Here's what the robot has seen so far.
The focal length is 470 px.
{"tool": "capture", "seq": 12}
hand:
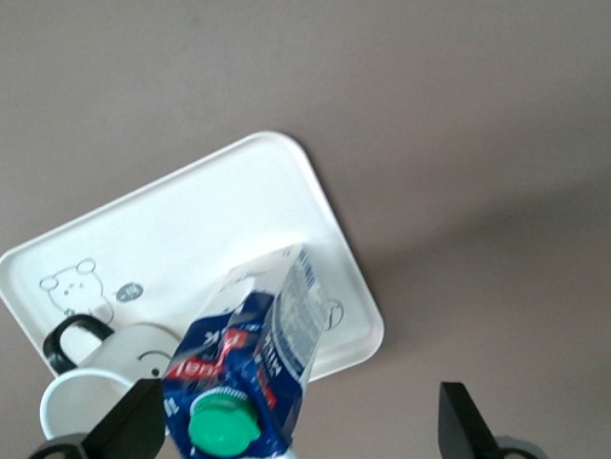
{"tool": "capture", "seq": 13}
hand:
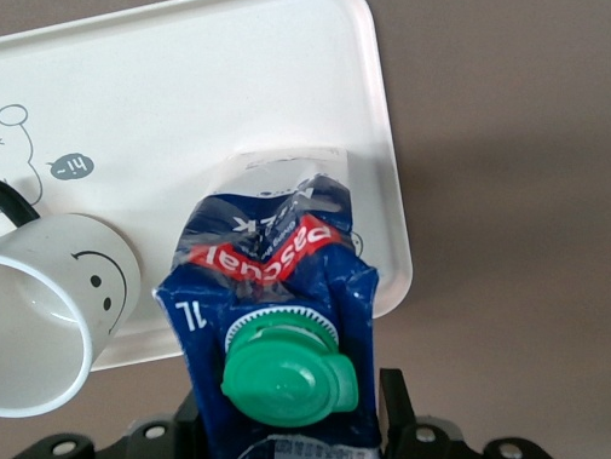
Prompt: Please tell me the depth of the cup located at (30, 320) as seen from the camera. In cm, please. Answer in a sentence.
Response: Seen from the camera, the cup located at (30, 320) lies at a depth of 32.3 centimeters.

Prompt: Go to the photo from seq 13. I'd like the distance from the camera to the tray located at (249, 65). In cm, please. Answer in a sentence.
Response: In camera coordinates, the tray located at (249, 65) has a depth of 28.2 centimeters.

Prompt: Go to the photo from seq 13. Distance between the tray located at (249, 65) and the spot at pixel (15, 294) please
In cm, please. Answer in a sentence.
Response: A straight line from the tray located at (249, 65) to the spot at pixel (15, 294) would be 21.5 centimeters long.

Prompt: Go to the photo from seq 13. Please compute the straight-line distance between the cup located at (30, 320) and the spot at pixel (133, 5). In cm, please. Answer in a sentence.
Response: In the real scene, the cup located at (30, 320) and the spot at pixel (133, 5) are separated by 21.3 centimeters, point to point.

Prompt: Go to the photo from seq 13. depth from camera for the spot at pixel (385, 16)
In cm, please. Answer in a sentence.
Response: Measured from the camera, the spot at pixel (385, 16) is 27.2 centimeters away.

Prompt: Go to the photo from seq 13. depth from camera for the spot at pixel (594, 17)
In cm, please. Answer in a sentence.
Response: Judging by eye, the spot at pixel (594, 17) is 26.8 centimeters from the camera.

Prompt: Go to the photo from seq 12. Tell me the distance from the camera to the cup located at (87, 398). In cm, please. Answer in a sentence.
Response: Along the camera's viewing axis, the cup located at (87, 398) is 42.3 centimeters out.

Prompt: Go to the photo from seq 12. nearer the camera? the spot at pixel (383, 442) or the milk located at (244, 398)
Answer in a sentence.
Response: Comparing how far the spot at pixel (383, 442) and the milk located at (244, 398) are from the camera, the nearer is the milk located at (244, 398).

